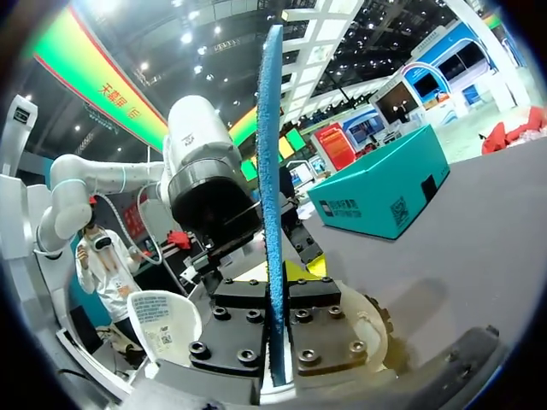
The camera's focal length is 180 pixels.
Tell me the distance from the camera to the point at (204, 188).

Roughly 0.5ft

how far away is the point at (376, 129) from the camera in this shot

Roughly 21.2ft

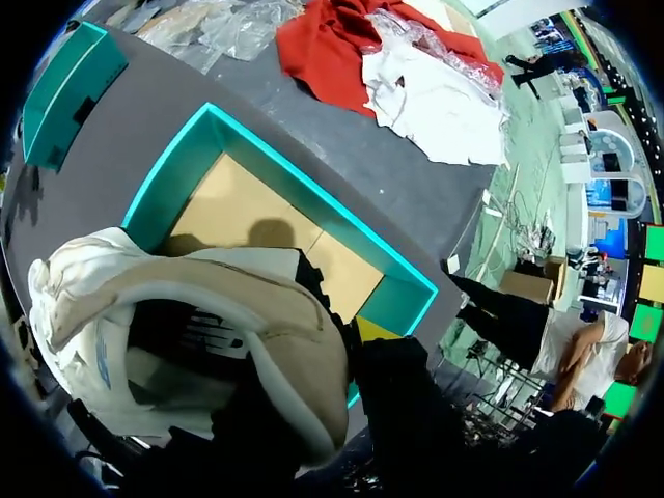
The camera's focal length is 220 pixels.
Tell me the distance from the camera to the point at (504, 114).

Roughly 4.6ft

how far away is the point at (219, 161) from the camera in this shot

Roughly 1.0ft

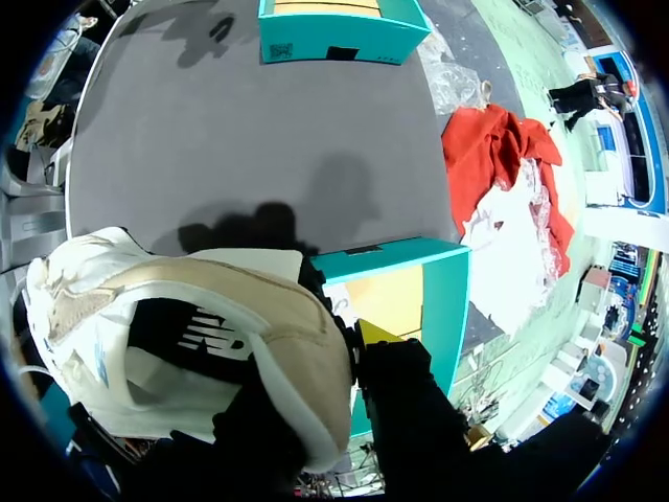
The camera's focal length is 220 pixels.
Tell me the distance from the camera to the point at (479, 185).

Roughly 4.4ft

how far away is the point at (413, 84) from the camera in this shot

Roughly 1.3ft

